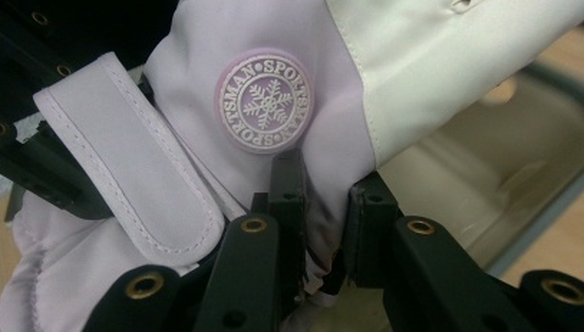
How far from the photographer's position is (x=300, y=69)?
8.3 centimetres

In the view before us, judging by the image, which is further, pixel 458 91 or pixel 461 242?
pixel 461 242

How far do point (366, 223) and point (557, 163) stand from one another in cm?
16.2

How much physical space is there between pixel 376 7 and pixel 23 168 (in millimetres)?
115

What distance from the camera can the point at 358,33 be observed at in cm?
8.3

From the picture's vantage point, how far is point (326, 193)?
0.293ft

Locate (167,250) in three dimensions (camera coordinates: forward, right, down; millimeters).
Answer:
(77, -31, 21)

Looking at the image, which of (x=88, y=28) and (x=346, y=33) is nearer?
(x=346, y=33)

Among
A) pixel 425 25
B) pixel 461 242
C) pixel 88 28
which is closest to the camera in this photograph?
pixel 425 25

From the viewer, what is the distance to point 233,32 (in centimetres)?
8.1

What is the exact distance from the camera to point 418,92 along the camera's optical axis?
8.2 centimetres

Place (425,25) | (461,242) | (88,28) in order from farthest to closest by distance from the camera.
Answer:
(461,242) → (88,28) → (425,25)

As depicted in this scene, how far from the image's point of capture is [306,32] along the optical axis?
3.24 inches

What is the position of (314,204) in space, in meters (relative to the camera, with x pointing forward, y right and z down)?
(0.092, 0.007, 0.011)

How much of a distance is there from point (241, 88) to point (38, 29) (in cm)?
8.8

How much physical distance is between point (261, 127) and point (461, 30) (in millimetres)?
57

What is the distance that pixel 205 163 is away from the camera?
88mm

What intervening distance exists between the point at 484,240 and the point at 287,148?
0.183 metres

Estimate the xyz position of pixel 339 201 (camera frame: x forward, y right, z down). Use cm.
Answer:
(8.9, 1.3, 1.0)

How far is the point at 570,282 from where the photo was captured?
55mm

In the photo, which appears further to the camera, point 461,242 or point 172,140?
point 461,242

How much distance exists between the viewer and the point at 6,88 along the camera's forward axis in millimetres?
106
